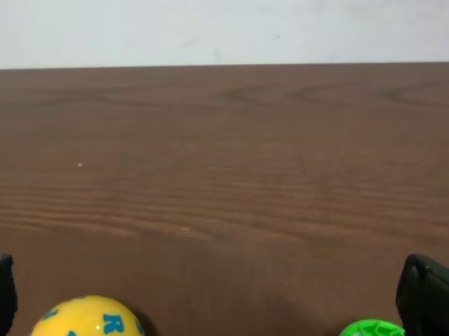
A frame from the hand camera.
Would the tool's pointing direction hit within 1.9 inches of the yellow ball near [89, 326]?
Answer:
no
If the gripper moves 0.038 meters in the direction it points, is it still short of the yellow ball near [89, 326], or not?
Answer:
yes
